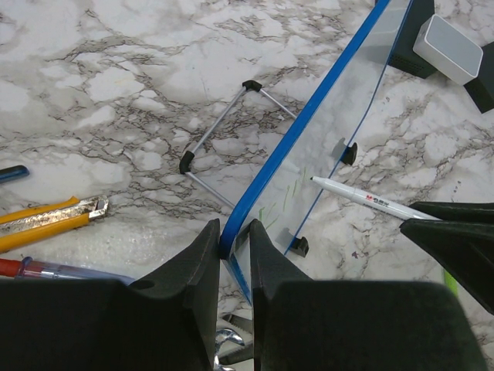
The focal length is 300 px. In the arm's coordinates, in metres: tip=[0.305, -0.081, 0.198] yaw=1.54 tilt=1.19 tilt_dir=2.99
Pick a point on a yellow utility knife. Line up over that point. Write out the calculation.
Yellow utility knife: pixel (28, 226)
Spot straight below the gripper: (235, 227)
Gap right in the image ≈ -0.153 m
Gap up in the image ≈ 0.022 m
Image right, in the arm's axes = (cos(yaw), sin(yaw)) = (cos(1.54), sin(1.54)) = (0.031, 1.000)
Image up, in the arm's axes = (-sin(yaw), cos(yaw)) = (-1.000, 0.031)
Move = gap right × image right + gap up × image up = -0.153 × (0.031, 1.000) + 0.022 × (-1.000, 0.031) = (-0.027, -0.152) m
New position = tip + move = (0.305, -0.081) + (-0.027, -0.152) = (0.278, -0.233) m
Distance to move = √((-0.027)² + (-0.152)²) = 0.154 m
Lined up already (within 0.02 m)? 0.154 ≥ 0.02, so no
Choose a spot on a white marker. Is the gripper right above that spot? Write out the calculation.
White marker: pixel (356, 195)
Spot straight below the gripper: (235, 227)
Gap right in the image ≈ 0.087 m
Gap up in the image ≈ 0.029 m
Image right, in the arm's axes = (cos(yaw), sin(yaw)) = (cos(1.54), sin(1.54)) = (0.031, 1.000)
Image up, in the arm's axes = (-sin(yaw), cos(yaw)) = (-1.000, 0.031)
Move = gap right × image right + gap up × image up = 0.087 × (0.031, 1.000) + 0.029 × (-1.000, 0.031) = (-0.026, 0.088) m
New position = tip + move = (0.305, -0.081) + (-0.026, 0.088) = (0.279, 0.007) m
Distance to move = √((-0.026)² + 0.088²) = 0.092 m
Lined up (within 0.02 m)? 0.092 ≥ 0.02, so no
